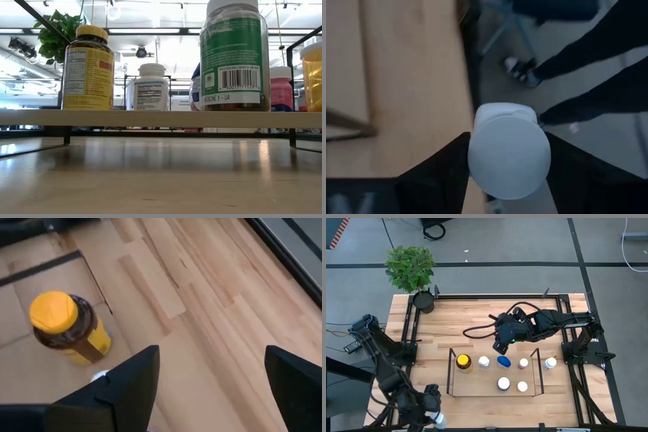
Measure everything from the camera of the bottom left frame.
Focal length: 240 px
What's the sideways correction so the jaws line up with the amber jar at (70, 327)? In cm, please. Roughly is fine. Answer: 15 centimetres to the left
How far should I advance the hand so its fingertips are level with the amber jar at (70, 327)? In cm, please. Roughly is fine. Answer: 15 centimetres
